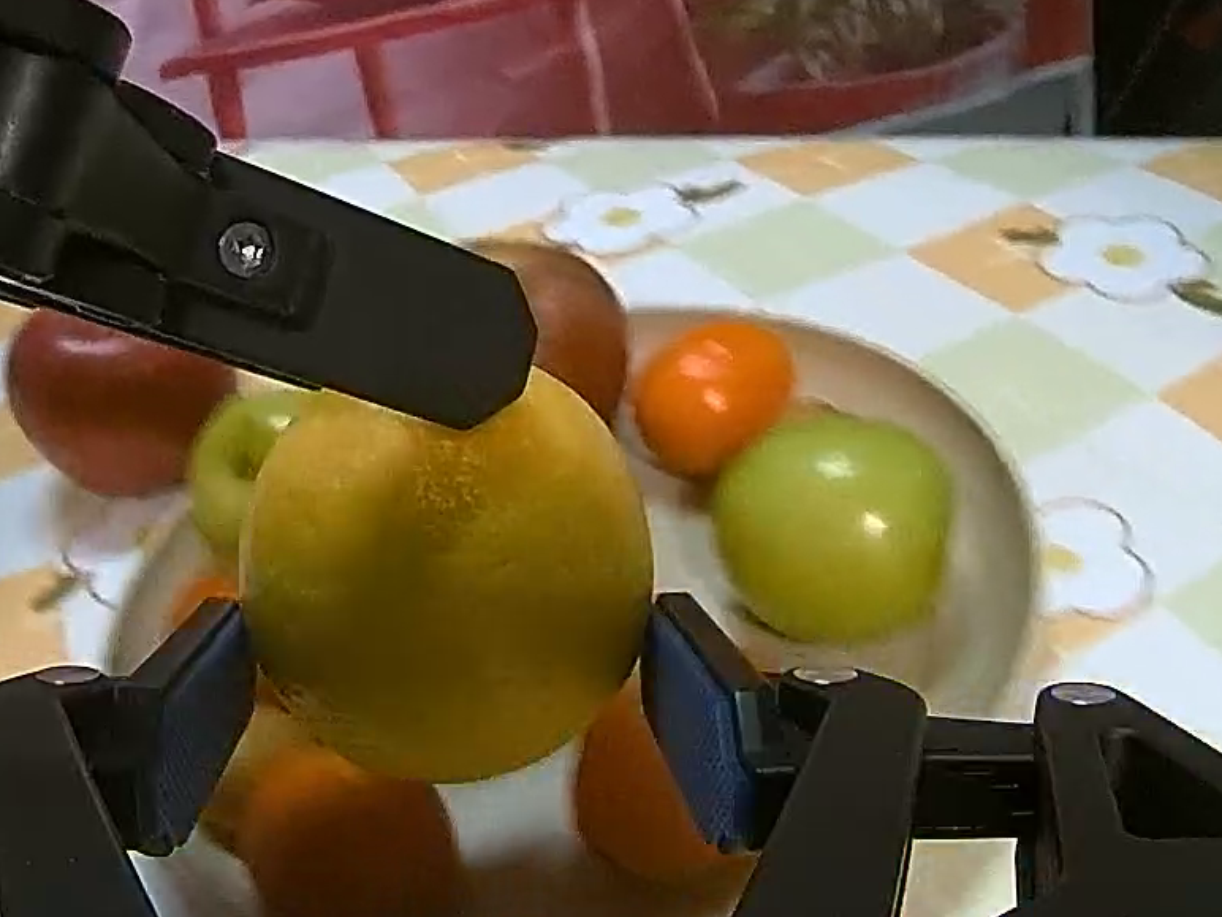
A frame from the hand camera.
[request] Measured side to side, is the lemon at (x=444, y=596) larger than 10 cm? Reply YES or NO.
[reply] NO
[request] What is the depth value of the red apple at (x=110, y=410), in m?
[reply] 0.306
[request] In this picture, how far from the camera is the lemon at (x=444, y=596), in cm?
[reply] 12.6
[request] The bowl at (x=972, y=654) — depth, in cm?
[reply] 20.2
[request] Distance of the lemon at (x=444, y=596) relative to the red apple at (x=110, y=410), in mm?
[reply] 202
